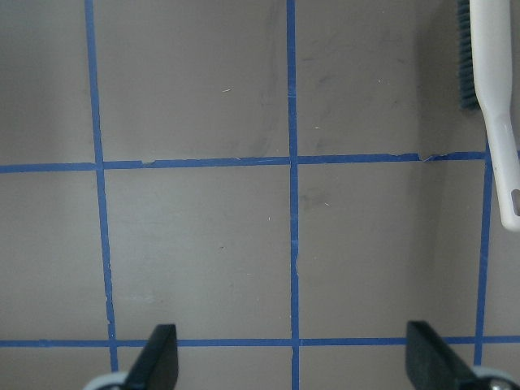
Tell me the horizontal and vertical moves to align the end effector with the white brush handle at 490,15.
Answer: right: 220 millimetres, up: 218 millimetres
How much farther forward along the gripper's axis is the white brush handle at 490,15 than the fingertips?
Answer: 250 millimetres
